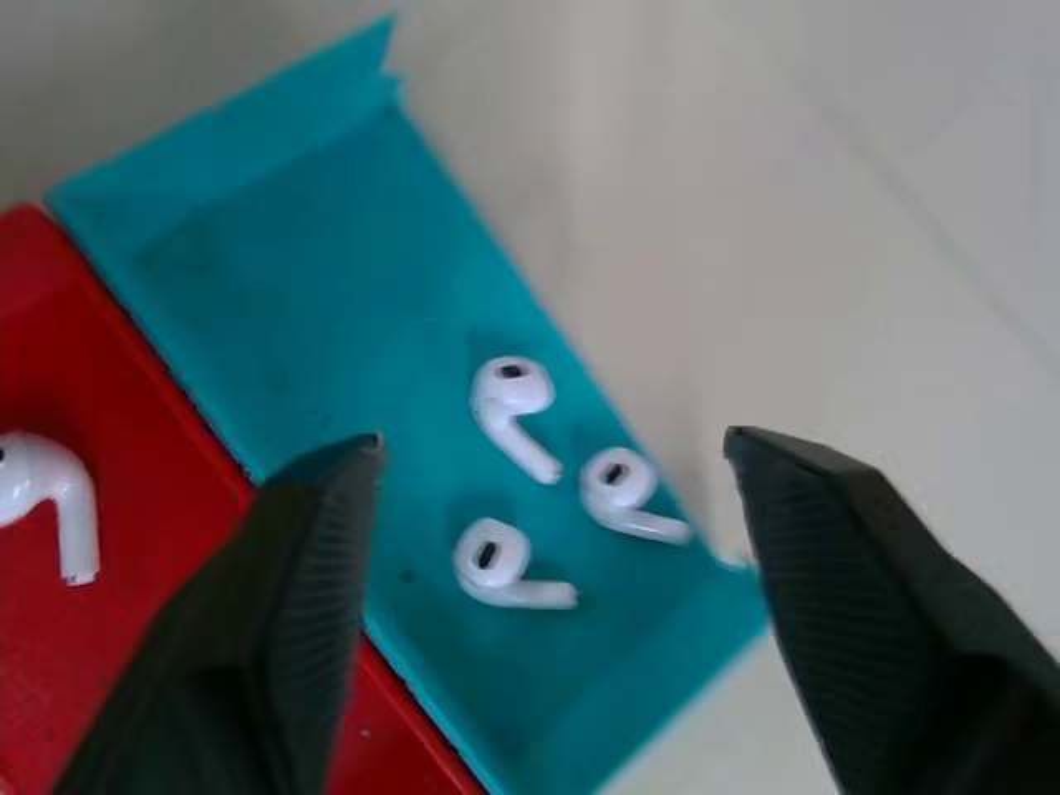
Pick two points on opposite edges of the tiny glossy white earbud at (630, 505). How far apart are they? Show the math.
Actual size ≈ 2.8 cm
Endpoints: (597, 454), (651, 539)
Size in pixels = √((651 - 597)² + (539 - 454)²) = 101 px
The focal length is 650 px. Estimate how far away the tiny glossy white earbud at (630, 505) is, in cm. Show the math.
Distance = focal length × actual size / size in pixels = 650 × 2.8 / 101 = 18.0 cm
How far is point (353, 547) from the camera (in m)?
0.081
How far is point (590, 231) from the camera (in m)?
0.196
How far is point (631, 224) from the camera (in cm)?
19.9
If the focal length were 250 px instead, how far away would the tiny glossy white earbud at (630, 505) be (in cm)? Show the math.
Distance = focal length × actual size / size in pixels = 250 × 2.8 / 101 = 6.9 cm
